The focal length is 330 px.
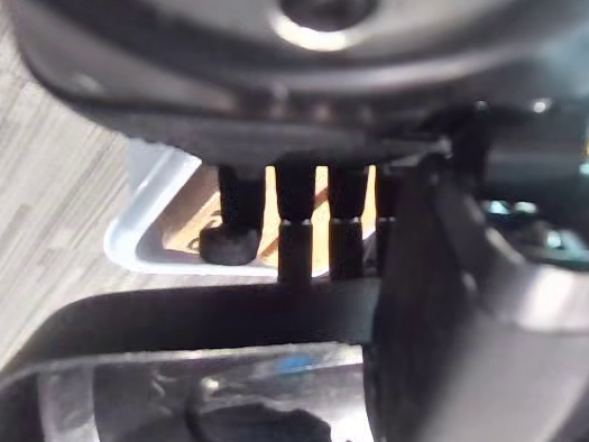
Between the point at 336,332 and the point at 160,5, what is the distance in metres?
0.080

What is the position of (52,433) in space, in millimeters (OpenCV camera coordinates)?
(-76, 67, 112)

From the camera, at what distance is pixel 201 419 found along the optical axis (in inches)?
4.44

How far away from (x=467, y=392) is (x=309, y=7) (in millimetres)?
60

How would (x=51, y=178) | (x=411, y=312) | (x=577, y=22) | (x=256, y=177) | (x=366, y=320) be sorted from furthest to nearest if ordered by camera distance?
(x=51, y=178), (x=256, y=177), (x=366, y=320), (x=411, y=312), (x=577, y=22)

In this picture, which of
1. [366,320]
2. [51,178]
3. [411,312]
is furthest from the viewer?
[51,178]

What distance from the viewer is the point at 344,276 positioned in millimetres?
145

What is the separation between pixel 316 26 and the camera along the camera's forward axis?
0.043m

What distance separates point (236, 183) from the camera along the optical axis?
11.9 centimetres

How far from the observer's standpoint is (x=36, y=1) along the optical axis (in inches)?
1.69

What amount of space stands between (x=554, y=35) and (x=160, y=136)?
6.2 cm

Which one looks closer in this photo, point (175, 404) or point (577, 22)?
point (577, 22)

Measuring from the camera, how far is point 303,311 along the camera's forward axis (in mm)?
98

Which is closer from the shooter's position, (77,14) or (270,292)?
(77,14)

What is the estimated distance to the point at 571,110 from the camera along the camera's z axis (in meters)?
0.045

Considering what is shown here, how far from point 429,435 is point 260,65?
0.069m

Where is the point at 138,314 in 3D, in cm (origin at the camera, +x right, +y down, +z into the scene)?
(-4.4, 2.7, 9.9)

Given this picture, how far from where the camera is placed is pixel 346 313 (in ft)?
0.314

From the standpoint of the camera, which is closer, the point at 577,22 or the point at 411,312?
the point at 577,22

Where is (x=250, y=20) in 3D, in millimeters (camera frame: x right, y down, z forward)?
(-5, -25, 43)

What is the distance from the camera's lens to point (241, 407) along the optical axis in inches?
4.37

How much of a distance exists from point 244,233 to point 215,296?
28mm

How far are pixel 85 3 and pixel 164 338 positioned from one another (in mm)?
77
